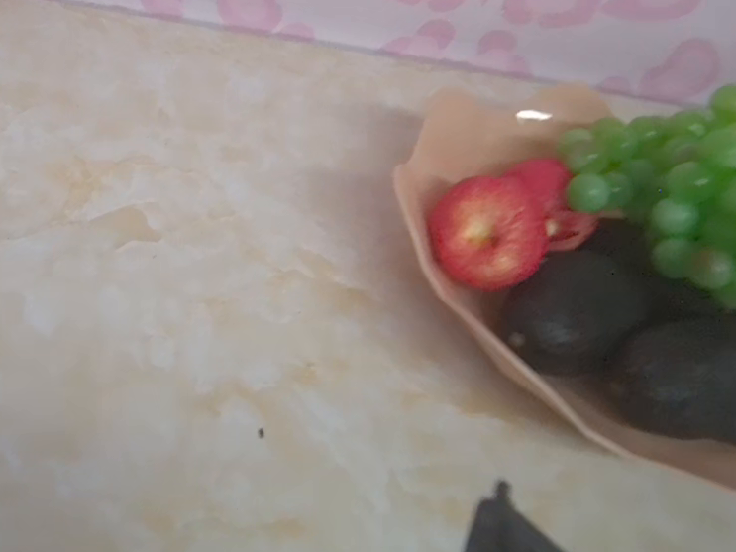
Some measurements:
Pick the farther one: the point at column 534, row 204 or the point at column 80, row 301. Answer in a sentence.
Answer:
Comparing how far the point at column 534, row 204 and the point at column 80, row 301 are from the camera, the farther is the point at column 534, row 204.
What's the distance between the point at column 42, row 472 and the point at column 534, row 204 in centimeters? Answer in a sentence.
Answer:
The estimated distance from the point at column 534, row 204 to the point at column 42, row 472 is 27.1 cm.
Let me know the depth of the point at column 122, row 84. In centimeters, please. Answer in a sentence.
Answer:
By my estimate, the point at column 122, row 84 is 44.2 cm from the camera.
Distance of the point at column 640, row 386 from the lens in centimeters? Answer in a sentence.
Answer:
From the viewpoint of this photo, the point at column 640, row 386 is 37.3 cm away.
